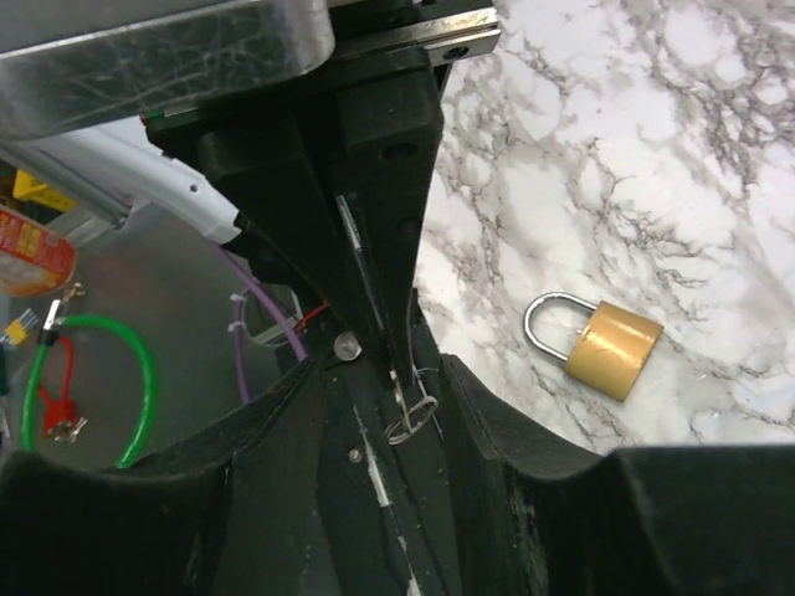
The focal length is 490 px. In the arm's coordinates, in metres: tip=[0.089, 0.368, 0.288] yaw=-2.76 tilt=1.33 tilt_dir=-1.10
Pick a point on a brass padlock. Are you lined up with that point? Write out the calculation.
Brass padlock: pixel (609, 356)
Going straight down, the gripper lands at: (380, 365)
Error right in the picture ≈ 0.083 m
Error up in the picture ≈ 0.071 m
Picture right, in the arm's axes = (cos(yaw), sin(yaw)) = (cos(-2.76), sin(-2.76)) = (-0.928, -0.372)
Picture up, in the arm's axes = (-sin(yaw), cos(yaw)) = (0.372, -0.928)
Move = error right × picture right + error up × picture up = 0.083 × (-0.928, -0.372) + 0.071 × (0.372, -0.928) = (-0.051, -0.097) m
New position = tip + move = (0.089, 0.368) + (-0.051, -0.097) = (0.038, 0.271) m
Length of the move = √((-0.051)² + (-0.097)²) = 0.110 m
Lined up (within 0.02 m)? 0.110 ≥ 0.02, so no
